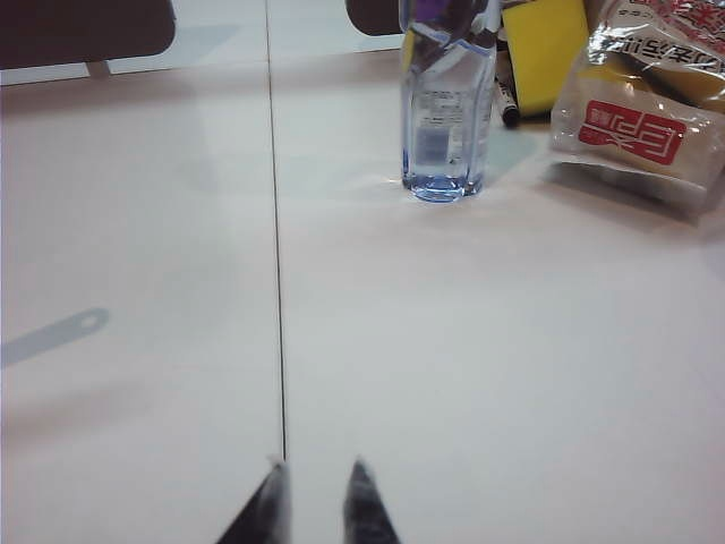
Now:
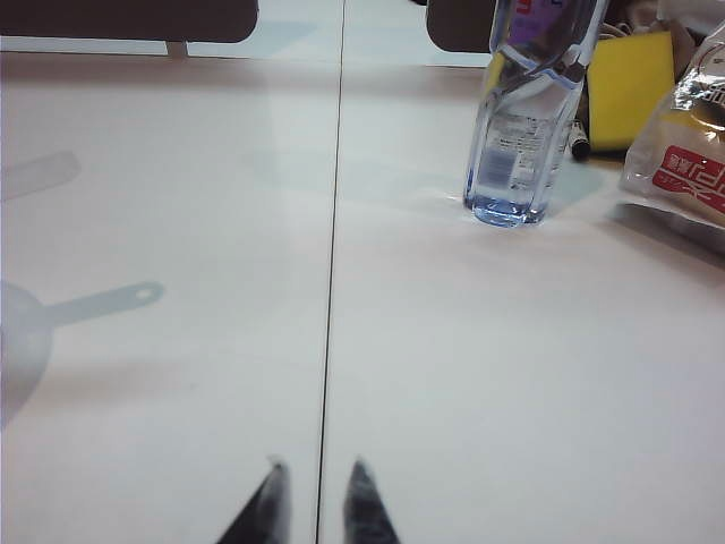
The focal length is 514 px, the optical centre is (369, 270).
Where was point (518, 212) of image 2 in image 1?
[456, 186]
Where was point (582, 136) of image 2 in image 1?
[511, 103]
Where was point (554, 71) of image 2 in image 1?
[466, 41]
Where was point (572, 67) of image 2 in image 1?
[482, 34]
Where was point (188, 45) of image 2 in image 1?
[109, 64]
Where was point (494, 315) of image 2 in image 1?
[442, 289]
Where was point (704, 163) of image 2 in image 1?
[622, 113]
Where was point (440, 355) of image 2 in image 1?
[393, 336]
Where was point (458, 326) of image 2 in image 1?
[408, 306]
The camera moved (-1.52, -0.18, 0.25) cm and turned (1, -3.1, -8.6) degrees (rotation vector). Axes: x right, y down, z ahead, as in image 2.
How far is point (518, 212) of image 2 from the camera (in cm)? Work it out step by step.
In image 1: (456, 186)
Lens distortion: small
With the camera's turn undone = (456, 186) rotated by (-1, 3.1, 8.6) degrees = (496, 210)
Shift in x = 496 - 518 = -22 px
Pixels from centre = 496 - 369 = 127 px
Depth = (focal length * move right - pixels from centre * move ahead) / shift = (514 * (-1.52) - 127 * 0.25) / (-22) = (-781.28 - 31.75) / (-22) = -813.03 / (-22) = 37.0 cm
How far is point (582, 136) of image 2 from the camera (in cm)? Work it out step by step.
In image 1: (511, 103)
Lens distortion: small
With the camera's turn undone = (511, 103) rotated by (-1, 3.1, 8.6) degrees = (564, 135)
Shift in x = 564 - 582 = -18 px
Pixels from centre = 564 - 369 = 195 px
Depth = (focal length * move right - pixels from centre * move ahead) / shift = (514 * (-1.52) - 195 * 0.25) / (-18) = (-781.28 - 48.75) / (-18) = -830.03 / (-18) = 46.1 cm
